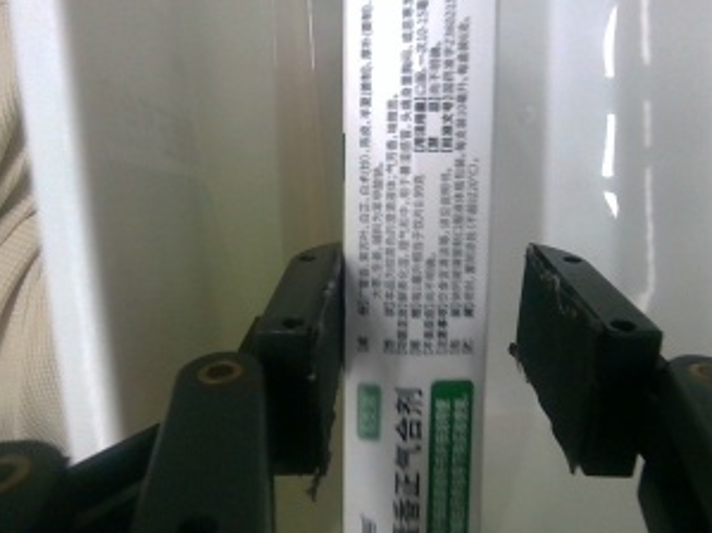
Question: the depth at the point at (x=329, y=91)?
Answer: 7.3 inches

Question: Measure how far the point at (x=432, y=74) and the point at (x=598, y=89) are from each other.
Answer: 4.8 inches

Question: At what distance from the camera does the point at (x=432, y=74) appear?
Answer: 3.3 inches

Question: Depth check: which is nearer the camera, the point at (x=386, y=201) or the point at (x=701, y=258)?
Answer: the point at (x=386, y=201)

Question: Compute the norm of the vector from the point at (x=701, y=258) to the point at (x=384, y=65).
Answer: 6.2 inches

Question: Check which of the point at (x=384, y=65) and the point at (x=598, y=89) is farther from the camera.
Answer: the point at (x=598, y=89)

